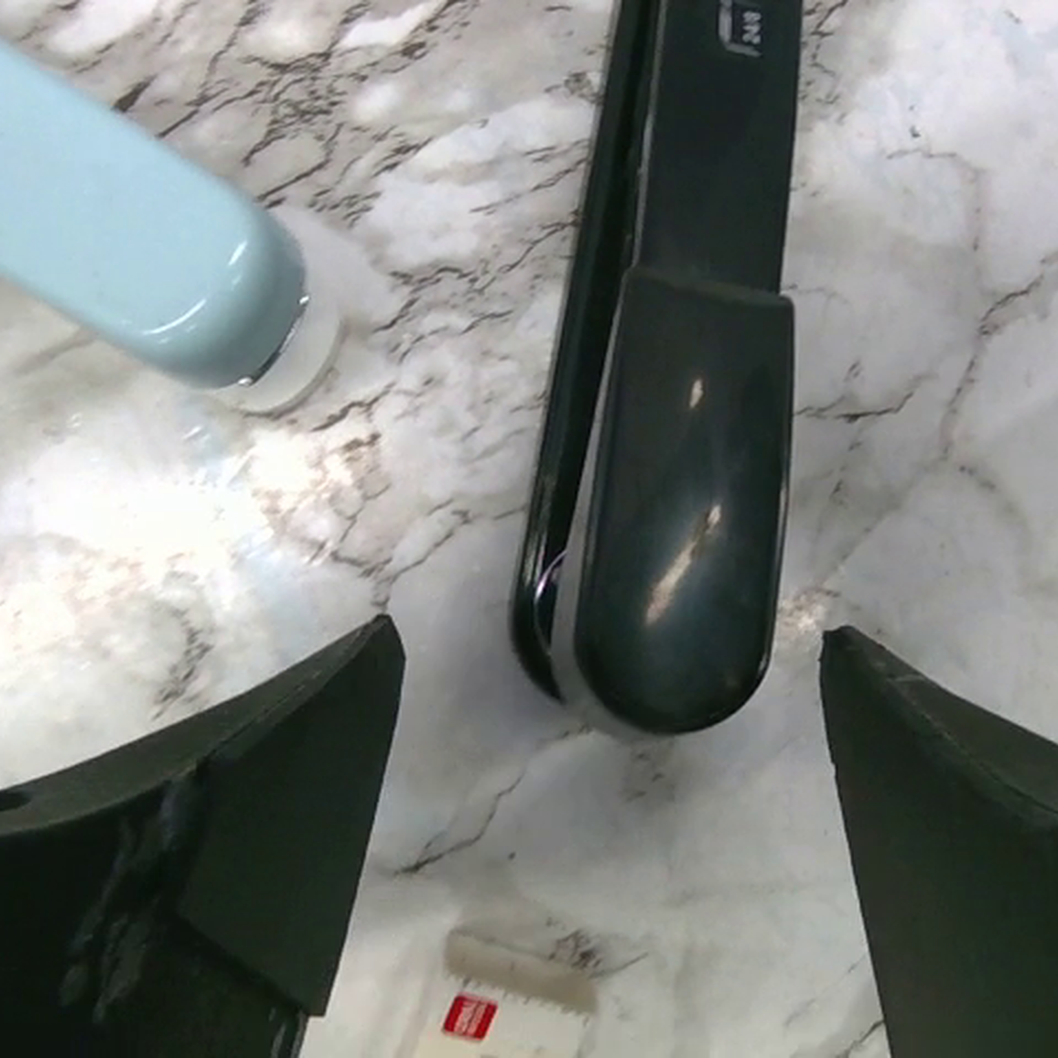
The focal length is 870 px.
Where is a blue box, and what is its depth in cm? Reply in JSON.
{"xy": [89, 197], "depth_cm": 11.3}
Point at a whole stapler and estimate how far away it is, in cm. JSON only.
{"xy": [673, 505], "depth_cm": 11.2}
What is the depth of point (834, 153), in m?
0.18
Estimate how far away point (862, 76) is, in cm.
18.4
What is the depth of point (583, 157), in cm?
17.3
